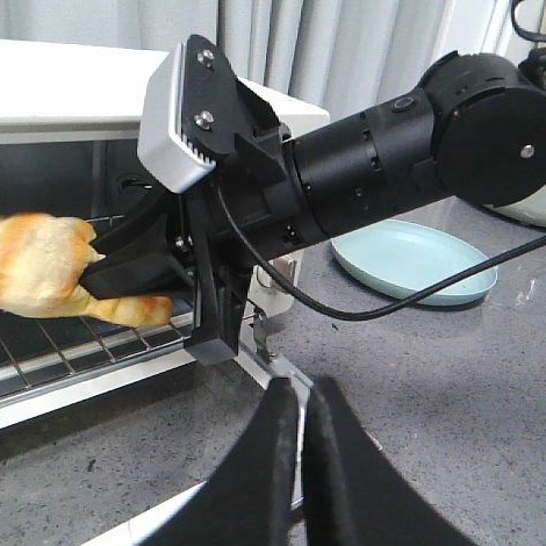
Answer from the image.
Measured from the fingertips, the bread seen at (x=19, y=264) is 247 millimetres away.
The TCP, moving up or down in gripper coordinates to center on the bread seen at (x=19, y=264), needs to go 41 millimetres down.
